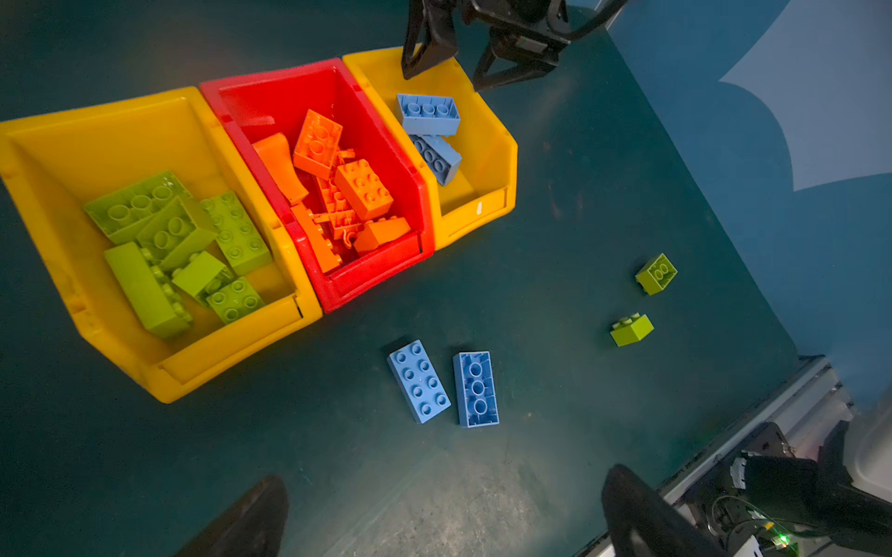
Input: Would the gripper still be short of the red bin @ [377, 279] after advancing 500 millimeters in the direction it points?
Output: Nope.
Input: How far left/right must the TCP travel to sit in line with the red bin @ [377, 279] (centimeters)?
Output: left: 5.4
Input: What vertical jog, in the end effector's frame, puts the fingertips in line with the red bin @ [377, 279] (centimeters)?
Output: down: 2.2
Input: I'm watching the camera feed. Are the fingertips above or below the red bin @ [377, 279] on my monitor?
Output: Below.
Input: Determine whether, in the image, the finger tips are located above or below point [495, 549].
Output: Above.
